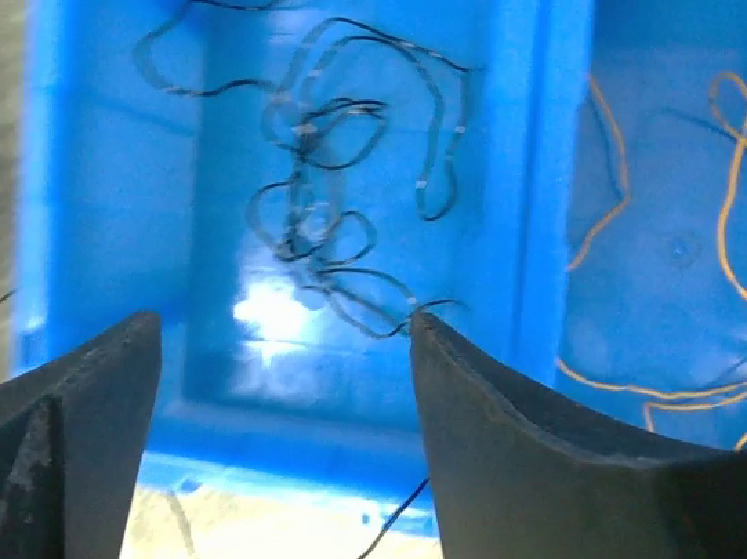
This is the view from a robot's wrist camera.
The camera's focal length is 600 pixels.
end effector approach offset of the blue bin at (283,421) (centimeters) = 3.6
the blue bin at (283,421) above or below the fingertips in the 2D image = below
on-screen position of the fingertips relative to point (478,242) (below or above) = below
